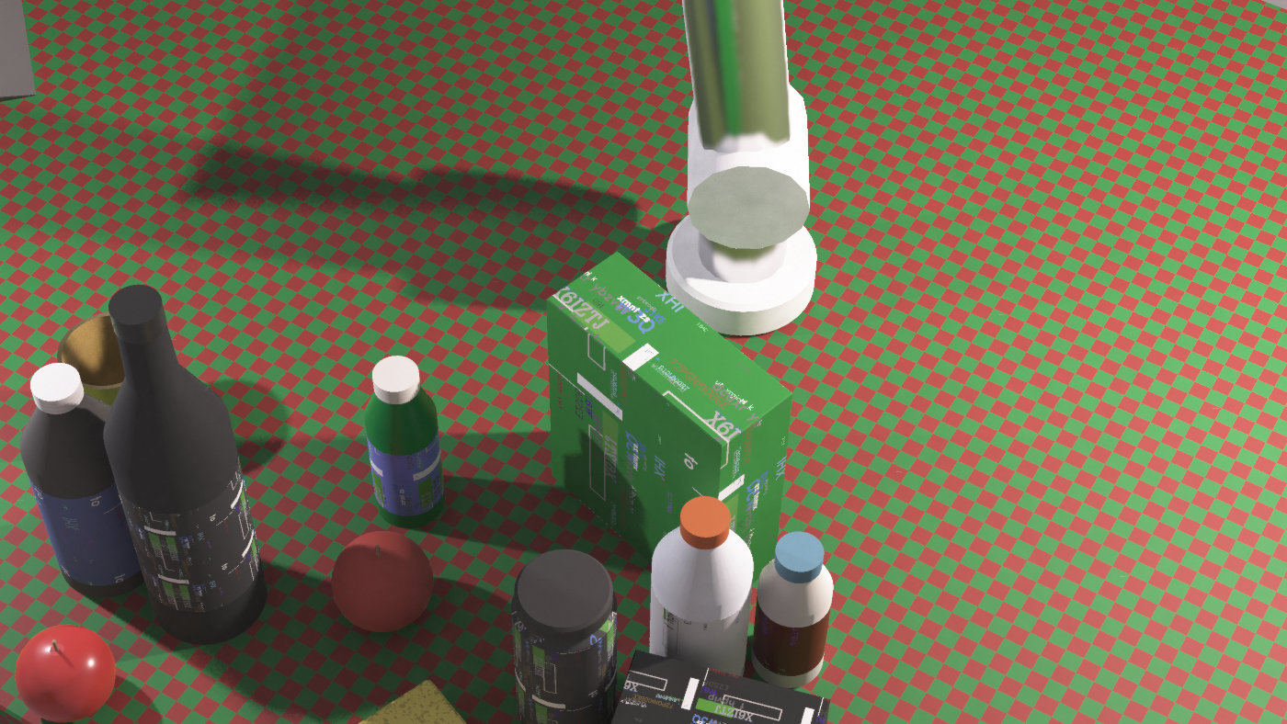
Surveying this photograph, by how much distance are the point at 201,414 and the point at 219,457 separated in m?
0.032

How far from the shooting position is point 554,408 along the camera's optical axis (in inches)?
58.31

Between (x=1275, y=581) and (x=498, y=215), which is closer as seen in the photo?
(x=1275, y=581)

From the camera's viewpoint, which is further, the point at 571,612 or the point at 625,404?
the point at 625,404

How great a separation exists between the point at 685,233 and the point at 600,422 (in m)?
0.255

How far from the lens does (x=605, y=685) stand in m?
1.369

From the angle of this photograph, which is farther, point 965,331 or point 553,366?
point 965,331

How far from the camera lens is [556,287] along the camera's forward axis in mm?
1658

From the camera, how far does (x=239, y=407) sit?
158.2 centimetres

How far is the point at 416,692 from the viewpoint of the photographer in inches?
54.74

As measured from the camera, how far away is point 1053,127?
1.771 metres

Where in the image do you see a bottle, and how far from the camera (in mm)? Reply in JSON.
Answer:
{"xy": [77, 485], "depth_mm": 1381}

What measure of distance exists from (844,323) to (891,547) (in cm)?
20.1

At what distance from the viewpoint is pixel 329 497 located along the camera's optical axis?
153.3 cm

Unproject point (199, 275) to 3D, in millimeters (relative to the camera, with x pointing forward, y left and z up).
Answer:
(1661, 333, 65)

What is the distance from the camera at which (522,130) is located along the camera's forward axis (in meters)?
1.761

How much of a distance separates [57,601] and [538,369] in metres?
0.374

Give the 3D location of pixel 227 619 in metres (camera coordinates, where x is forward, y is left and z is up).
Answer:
(1.443, 0.271, -0.168)
